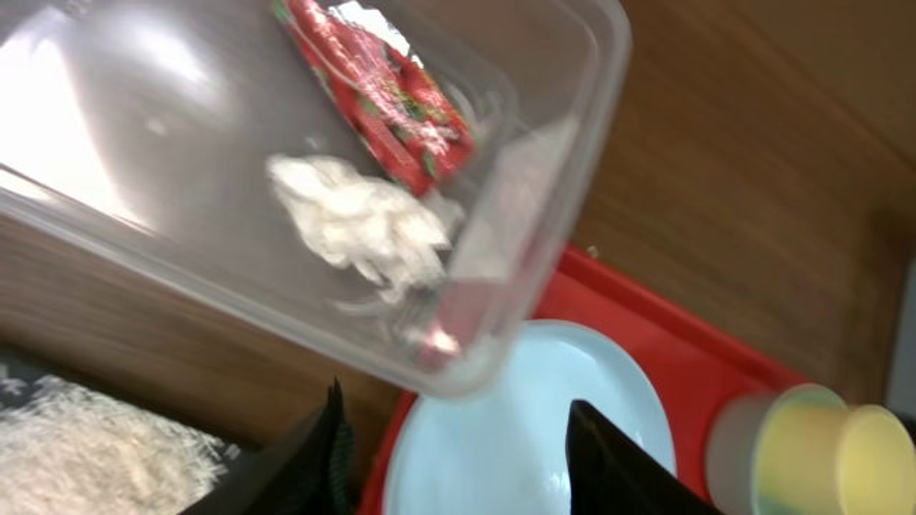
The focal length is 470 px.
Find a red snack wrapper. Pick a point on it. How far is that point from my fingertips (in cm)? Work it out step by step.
Where the fingertips would meet: pixel (453, 423), depth: about 9.5 cm
Red snack wrapper: pixel (408, 123), depth: about 25.0 cm
Ahead = object depth - fingertip depth = 25.0 - 9.5 = 15.5 cm
Right of the fingertips: about -2.6 cm
Down from the fingertips: about -10.7 cm
Straight-line distance = sqrt(ahead^2 + right^2 + down^2) = sqrt(15.5^2 + (-2.6)^2 + (-10.7)^2) = 19.0 cm
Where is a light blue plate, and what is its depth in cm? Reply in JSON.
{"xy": [478, 459], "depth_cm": 26.2}
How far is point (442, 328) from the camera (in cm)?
21.2
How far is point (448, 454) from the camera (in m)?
0.256
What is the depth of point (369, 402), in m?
0.247
